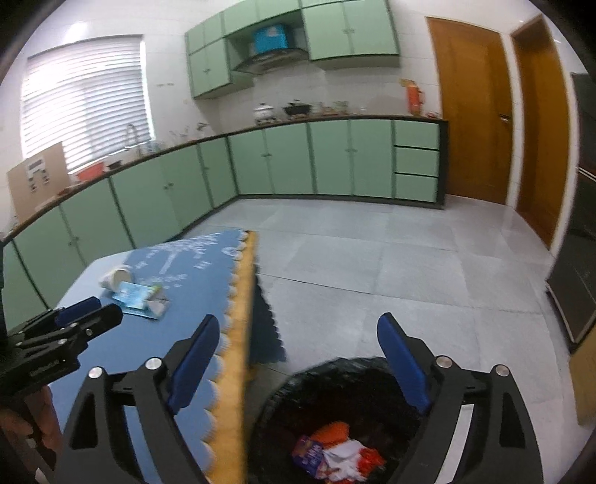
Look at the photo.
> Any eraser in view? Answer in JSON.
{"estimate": false}
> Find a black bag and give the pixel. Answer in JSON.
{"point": [335, 376]}
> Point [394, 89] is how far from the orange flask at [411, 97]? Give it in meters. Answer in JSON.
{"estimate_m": 0.41}
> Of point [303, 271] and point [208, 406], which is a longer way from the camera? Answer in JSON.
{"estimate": "point [303, 271]"}
